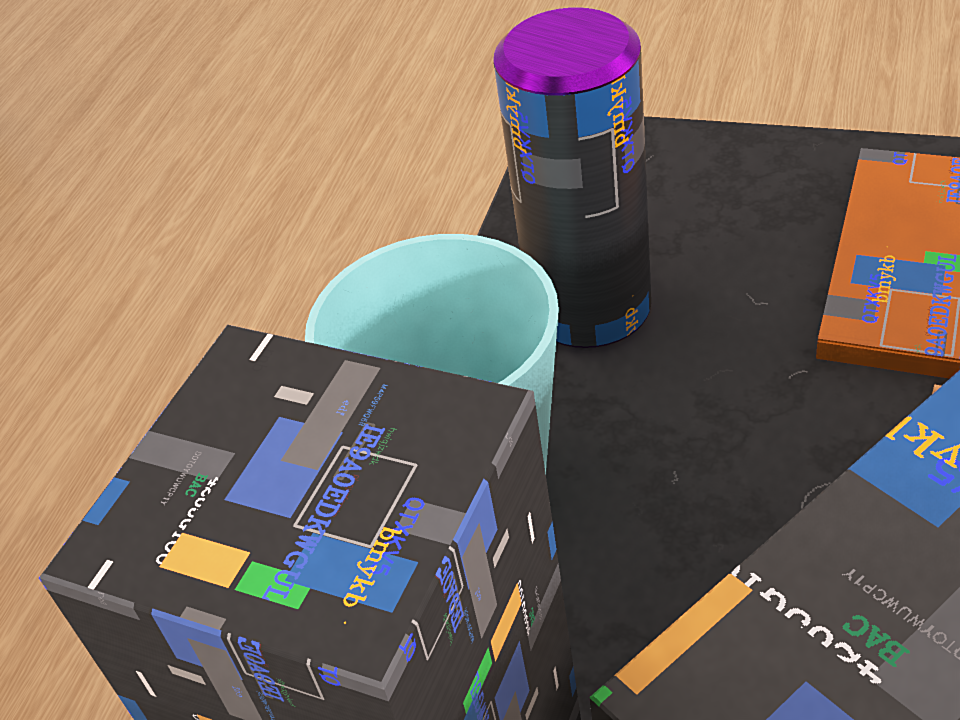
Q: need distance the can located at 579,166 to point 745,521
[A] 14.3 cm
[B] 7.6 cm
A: A
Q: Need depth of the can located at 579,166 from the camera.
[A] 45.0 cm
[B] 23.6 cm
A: A
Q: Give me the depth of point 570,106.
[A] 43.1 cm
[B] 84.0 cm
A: A
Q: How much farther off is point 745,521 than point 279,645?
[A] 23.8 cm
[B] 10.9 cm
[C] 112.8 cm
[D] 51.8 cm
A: A
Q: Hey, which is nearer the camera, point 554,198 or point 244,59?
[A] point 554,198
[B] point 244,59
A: A
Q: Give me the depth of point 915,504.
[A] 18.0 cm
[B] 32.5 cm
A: B
